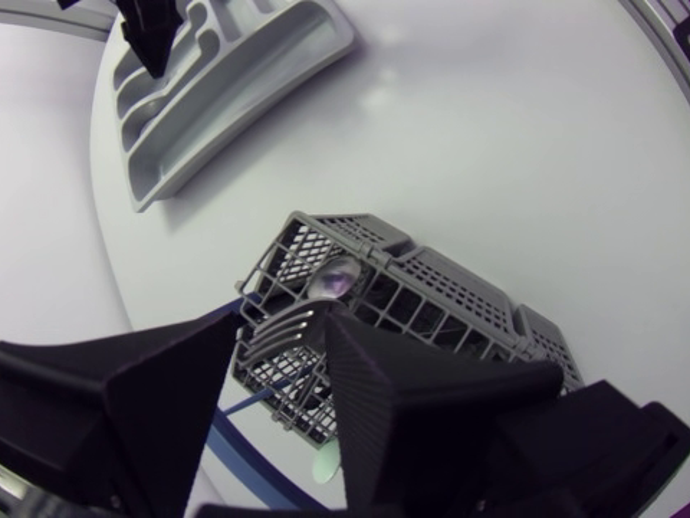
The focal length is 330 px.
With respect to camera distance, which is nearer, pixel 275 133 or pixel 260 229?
pixel 275 133

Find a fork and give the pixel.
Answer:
(282,338)

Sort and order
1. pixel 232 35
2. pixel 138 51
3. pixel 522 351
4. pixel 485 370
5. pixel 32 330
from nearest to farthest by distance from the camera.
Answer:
1. pixel 485 370
2. pixel 522 351
3. pixel 138 51
4. pixel 232 35
5. pixel 32 330

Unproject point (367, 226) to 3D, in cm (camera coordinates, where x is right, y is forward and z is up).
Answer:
(1.7, 24.0, 2.4)

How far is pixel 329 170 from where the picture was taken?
309 mm

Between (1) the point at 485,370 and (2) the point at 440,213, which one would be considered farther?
(2) the point at 440,213

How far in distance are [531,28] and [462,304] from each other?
0.822ft

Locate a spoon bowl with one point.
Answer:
(334,278)

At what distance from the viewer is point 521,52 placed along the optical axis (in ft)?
0.698

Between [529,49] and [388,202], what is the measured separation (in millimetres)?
198

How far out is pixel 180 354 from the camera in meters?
0.065

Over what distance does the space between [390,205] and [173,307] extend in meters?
0.369

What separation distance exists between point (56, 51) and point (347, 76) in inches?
39.69

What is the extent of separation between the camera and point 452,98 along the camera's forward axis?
24.9 centimetres

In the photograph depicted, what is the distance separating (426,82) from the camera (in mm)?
255

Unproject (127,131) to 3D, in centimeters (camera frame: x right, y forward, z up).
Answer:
(-32.3, 38.1, 19.0)

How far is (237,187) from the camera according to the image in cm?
36.2

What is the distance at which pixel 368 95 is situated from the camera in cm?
28.0

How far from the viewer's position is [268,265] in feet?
0.647
